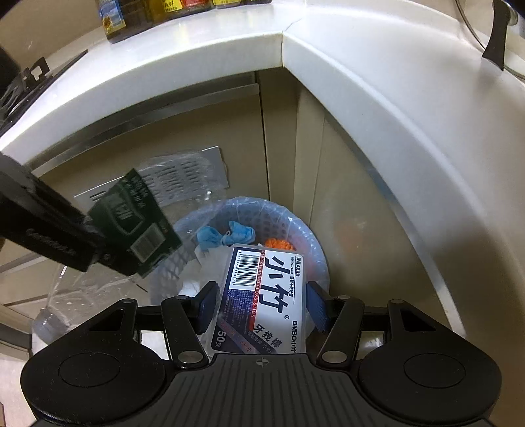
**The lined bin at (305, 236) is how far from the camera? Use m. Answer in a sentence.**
I'd estimate 0.336 meters.

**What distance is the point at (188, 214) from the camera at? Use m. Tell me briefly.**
Somewhere near 0.368 meters.

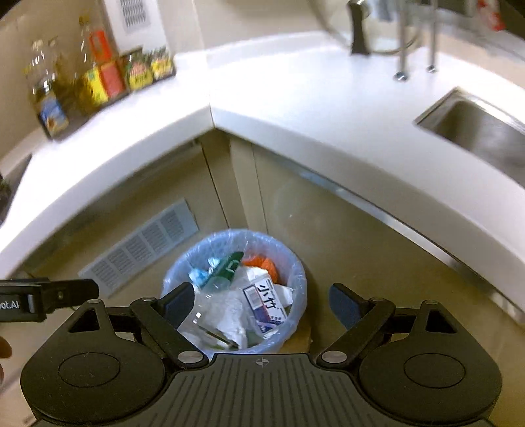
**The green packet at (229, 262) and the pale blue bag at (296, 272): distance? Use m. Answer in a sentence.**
It's about 0.120 meters.

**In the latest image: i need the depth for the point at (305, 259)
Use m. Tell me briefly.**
About 0.434 meters.

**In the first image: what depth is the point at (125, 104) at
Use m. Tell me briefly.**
0.193 meters from the camera.

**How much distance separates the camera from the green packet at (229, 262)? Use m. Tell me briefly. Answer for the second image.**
Depth: 0.392 meters.

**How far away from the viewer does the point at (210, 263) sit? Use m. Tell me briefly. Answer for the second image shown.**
About 0.485 meters from the camera.

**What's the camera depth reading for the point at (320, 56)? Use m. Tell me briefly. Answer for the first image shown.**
Maybe 0.134 meters.

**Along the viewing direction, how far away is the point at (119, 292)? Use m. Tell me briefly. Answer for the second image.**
About 0.423 meters from the camera.

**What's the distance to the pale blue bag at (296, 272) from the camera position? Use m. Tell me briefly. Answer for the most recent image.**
Maybe 0.420 meters.

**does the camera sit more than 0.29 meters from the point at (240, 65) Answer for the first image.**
no

